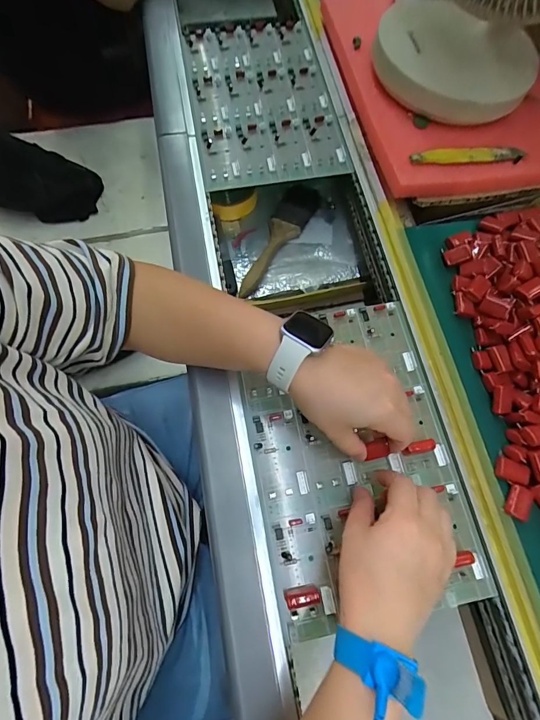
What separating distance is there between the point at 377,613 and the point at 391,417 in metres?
0.134

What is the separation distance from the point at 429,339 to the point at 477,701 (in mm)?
364

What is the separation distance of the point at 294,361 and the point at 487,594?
0.263m

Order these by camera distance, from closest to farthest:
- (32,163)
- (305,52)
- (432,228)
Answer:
(432,228) → (305,52) → (32,163)

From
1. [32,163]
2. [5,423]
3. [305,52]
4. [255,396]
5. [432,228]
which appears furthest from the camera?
[32,163]

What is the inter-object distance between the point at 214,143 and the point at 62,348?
329 millimetres

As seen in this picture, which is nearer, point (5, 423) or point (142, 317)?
point (5, 423)

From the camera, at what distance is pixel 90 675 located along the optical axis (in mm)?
237

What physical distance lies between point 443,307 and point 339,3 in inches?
18.13

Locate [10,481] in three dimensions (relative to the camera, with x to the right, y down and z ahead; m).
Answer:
(-0.149, 0.070, 0.228)

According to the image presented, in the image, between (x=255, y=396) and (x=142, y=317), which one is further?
(x=255, y=396)

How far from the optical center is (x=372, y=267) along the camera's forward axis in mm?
484

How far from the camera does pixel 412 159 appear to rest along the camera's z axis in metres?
0.441

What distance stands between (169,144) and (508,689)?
2.154 feet

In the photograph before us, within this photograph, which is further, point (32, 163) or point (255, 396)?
point (32, 163)

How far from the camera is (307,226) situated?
1.821 ft

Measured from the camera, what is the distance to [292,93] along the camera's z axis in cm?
53.6

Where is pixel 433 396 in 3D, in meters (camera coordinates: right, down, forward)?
(0.164, 0.036, 0.397)

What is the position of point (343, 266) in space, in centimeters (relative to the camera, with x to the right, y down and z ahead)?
(10.0, -12.7, 53.8)

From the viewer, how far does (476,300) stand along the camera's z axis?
41.2 centimetres

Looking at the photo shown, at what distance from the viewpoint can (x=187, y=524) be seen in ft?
1.425

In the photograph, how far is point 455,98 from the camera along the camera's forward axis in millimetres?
466

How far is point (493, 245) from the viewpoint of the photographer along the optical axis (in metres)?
0.433
